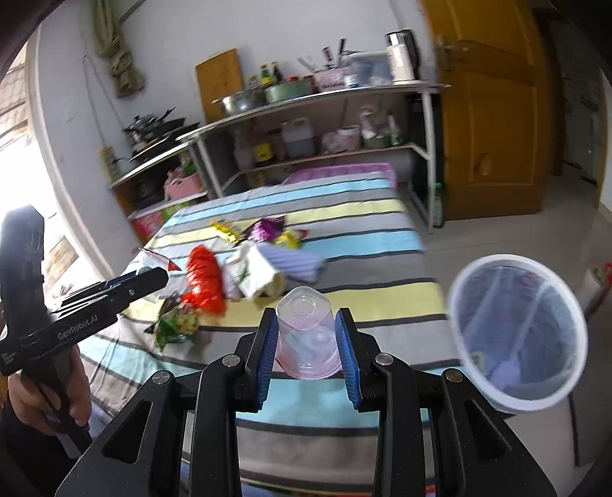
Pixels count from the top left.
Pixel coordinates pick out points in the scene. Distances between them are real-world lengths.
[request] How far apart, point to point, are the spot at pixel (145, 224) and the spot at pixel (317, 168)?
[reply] Around 1128 mm
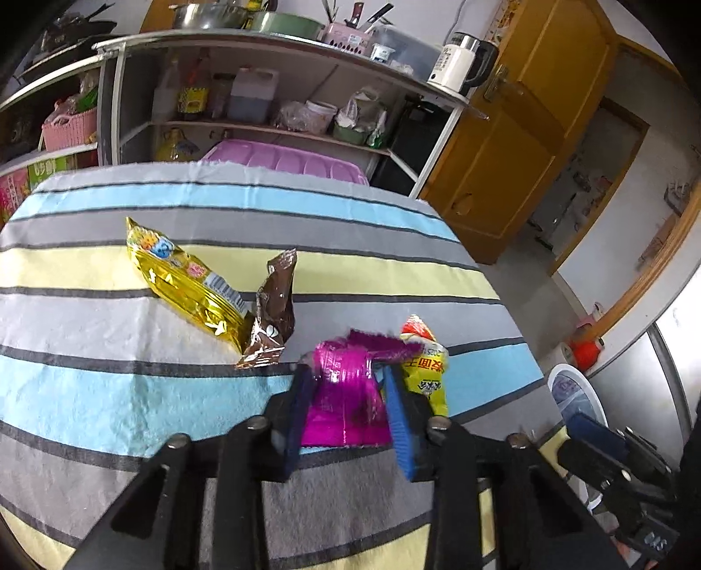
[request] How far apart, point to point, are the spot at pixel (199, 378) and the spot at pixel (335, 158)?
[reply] Around 989 mm
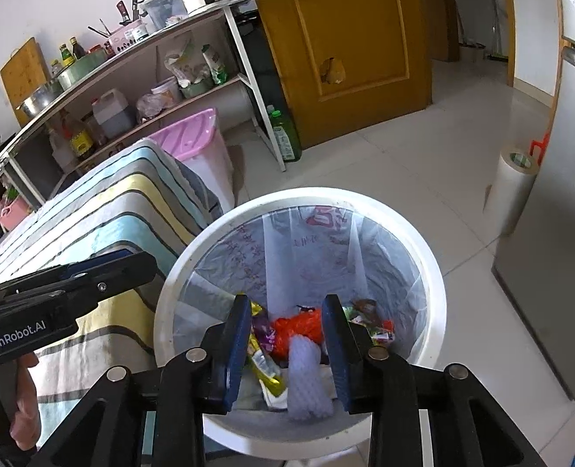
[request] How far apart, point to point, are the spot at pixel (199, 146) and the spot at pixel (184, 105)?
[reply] Around 452 mm
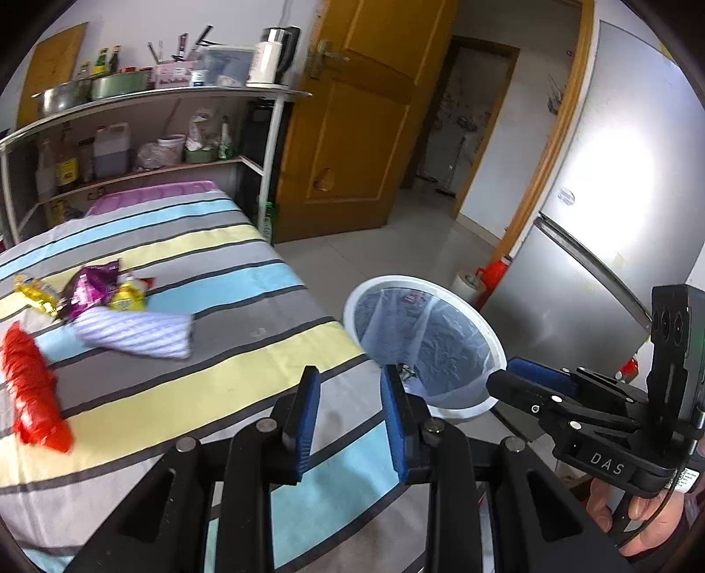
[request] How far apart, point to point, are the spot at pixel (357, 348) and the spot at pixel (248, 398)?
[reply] Around 106 mm
